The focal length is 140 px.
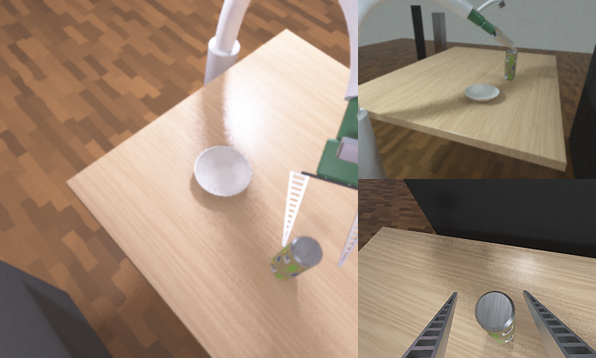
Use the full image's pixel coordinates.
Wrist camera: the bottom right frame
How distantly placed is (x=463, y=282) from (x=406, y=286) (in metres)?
0.17

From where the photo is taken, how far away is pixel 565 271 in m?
0.33

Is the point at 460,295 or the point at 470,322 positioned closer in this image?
the point at 470,322

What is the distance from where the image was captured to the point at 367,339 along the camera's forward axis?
346mm

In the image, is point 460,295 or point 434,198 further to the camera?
point 434,198

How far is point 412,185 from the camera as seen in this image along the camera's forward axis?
661mm

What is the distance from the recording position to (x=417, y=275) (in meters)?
0.42

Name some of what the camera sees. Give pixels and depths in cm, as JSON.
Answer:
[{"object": "can", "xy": [496, 315], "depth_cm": 17.6}]

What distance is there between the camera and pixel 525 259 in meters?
0.37

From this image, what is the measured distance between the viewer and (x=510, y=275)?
35.2cm

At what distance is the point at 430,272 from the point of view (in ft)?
1.36

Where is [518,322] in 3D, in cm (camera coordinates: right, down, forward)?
(8.7, 11.0, 29.0)

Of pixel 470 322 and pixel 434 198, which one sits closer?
pixel 470 322

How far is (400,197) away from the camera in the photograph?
232.2 centimetres

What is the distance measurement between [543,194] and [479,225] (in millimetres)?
318

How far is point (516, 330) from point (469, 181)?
1.741ft

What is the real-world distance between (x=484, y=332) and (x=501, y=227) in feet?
1.66

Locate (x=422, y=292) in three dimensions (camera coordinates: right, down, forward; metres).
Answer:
(-0.143, 0.064, 0.383)
